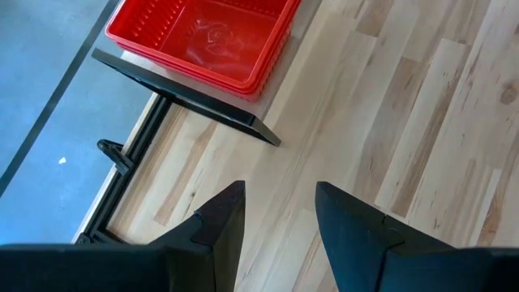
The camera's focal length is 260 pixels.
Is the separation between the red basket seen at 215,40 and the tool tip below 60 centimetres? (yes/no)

Yes

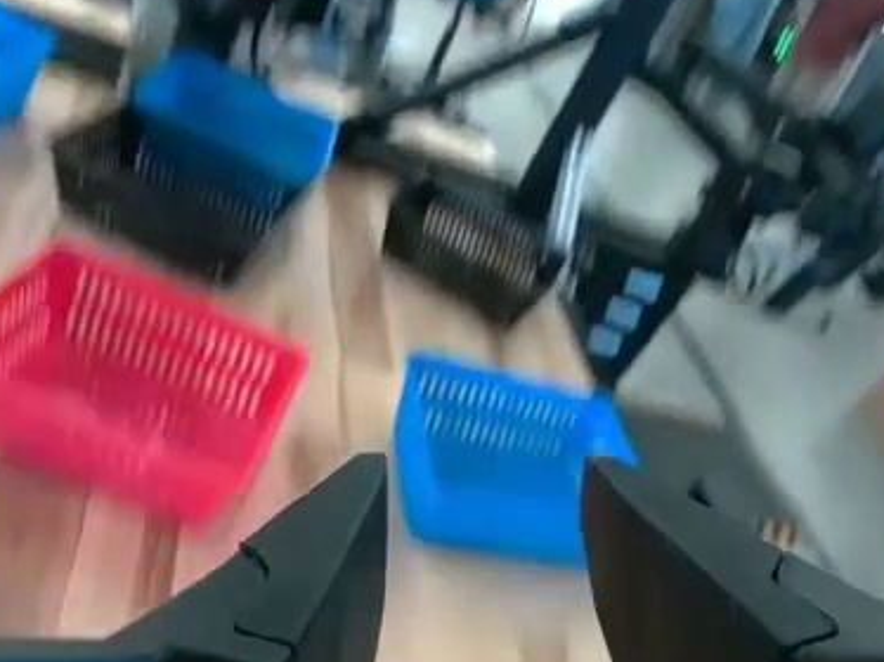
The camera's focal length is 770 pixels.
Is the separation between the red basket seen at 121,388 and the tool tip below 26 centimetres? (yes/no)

No

